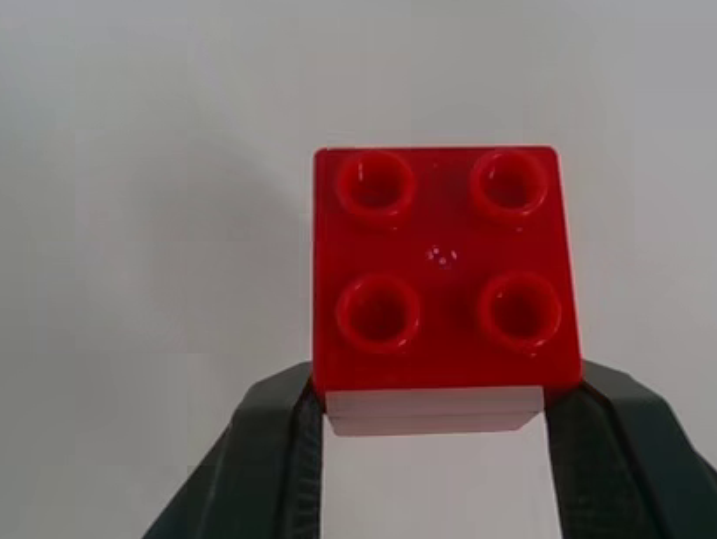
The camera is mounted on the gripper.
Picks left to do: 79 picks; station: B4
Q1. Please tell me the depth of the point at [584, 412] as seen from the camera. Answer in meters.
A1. about 0.077 meters

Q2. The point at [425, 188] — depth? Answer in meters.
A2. about 0.089 meters

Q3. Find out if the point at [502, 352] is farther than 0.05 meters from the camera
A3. yes

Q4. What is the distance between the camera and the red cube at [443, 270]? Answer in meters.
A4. about 0.085 meters

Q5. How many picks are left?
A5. There are 79 picks left to do.

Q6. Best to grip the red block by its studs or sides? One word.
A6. Sides

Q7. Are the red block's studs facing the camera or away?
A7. The studs are facing the camera.

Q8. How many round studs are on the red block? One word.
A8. Four

